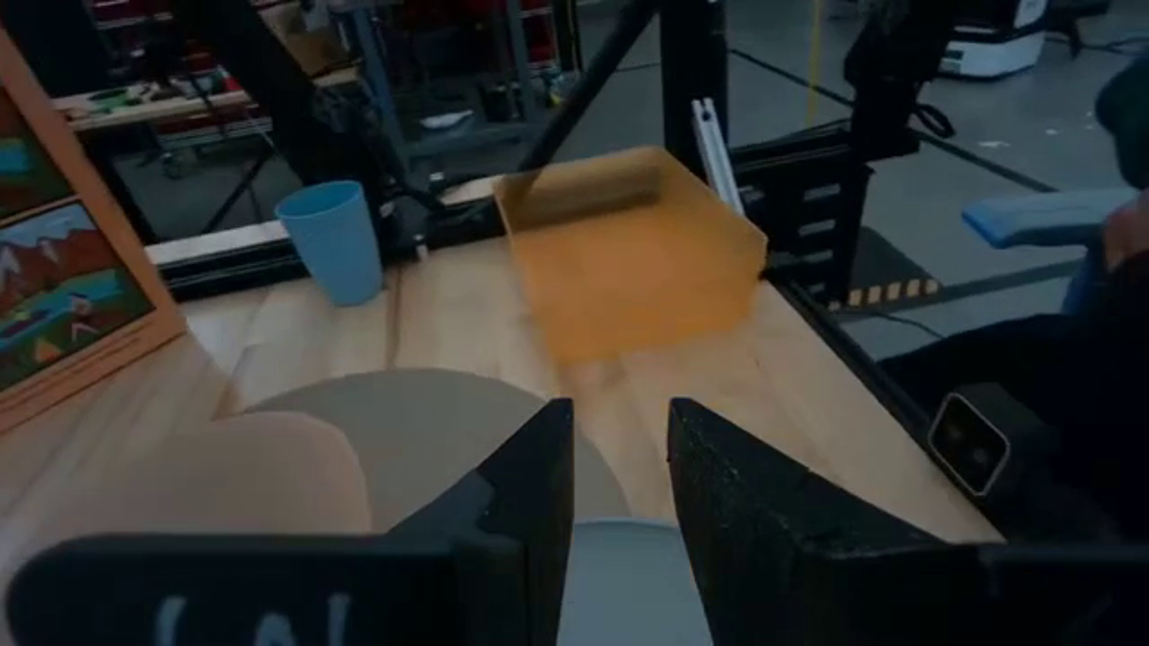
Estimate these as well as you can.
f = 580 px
Query: In the real world, how wide is the light-blue cup (centimetres)? Answer in JSON.
Result: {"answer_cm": 7.2}
Query: Measure longest side of the light-blue cup. Answer in centimetres. Answer in JSON.
Result: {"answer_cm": 12.1}
Query: Guess how far the light-blue cup is from the lens. Answer in centimetres. Answer in JSON.
Result: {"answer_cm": 51.7}
